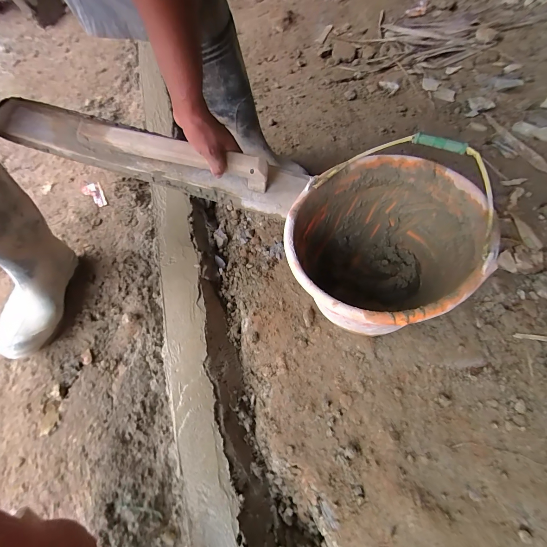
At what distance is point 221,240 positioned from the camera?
2.310 ft

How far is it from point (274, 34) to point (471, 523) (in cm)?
155.4

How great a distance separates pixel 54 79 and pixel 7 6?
2.673 feet

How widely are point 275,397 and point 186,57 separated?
1.806 ft

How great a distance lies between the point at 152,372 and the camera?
1.977 feet

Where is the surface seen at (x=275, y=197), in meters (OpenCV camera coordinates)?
(0.003, -0.154, 0.563)

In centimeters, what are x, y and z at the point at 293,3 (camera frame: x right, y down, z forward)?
(8.6, -117.6, 121.7)

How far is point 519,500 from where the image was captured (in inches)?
16.67

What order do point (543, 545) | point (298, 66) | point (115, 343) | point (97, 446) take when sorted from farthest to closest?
point (298, 66) > point (115, 343) > point (97, 446) > point (543, 545)

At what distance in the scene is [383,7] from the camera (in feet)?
3.913

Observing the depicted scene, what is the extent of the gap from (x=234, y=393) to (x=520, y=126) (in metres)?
1.067

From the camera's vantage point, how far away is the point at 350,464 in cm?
45.1

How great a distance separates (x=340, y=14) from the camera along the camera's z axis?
1.201 meters

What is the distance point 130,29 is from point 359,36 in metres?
1.013

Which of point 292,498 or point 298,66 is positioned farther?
point 298,66

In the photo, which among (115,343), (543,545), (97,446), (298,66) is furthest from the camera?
(298,66)

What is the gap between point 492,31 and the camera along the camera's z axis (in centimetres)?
101.4

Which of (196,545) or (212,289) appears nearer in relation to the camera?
(196,545)

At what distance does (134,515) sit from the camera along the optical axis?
0.485 meters

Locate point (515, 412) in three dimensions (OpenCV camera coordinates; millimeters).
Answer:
(411, 236, 473)

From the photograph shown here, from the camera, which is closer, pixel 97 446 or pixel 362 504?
pixel 362 504

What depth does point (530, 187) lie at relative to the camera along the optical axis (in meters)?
0.753

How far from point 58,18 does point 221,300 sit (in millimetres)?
1794
